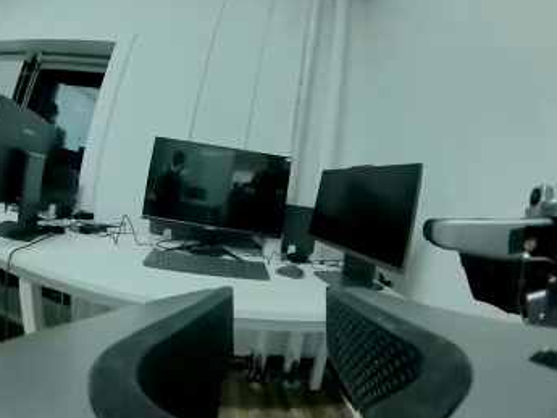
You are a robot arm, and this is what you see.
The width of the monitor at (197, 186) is 36.5cm.
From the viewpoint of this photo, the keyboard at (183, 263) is 76.3cm away.
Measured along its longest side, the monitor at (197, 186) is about 61.4cm.
